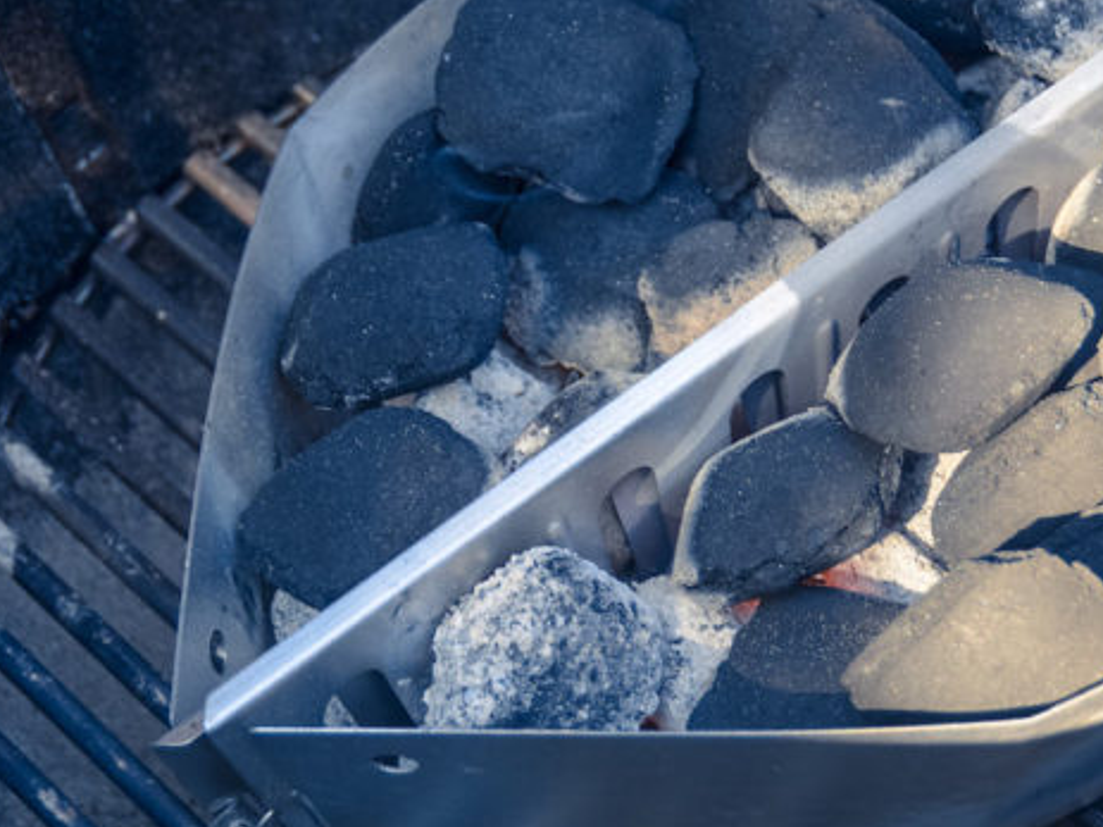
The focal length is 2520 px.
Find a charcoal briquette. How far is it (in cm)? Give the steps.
Location: (549, 651)
Edge pixels: (434, 661), (670, 639)
Span in pixels = √((670 - 434)² + (661 - 639)²) = 237 px
Real span ≈ 4.6 cm
Depth = focal length · real span / span in pixels = 2520 · 4.6 / 237 = 48.9 cm
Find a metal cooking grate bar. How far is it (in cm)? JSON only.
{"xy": [72, 616], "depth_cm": 55.8}
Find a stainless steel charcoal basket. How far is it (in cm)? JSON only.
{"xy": [787, 339], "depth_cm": 52.4}
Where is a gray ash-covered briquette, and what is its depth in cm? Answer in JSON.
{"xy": [1001, 639], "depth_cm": 47.3}
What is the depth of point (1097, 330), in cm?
51.5
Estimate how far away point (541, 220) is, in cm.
57.7
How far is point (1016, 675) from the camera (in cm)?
47.2
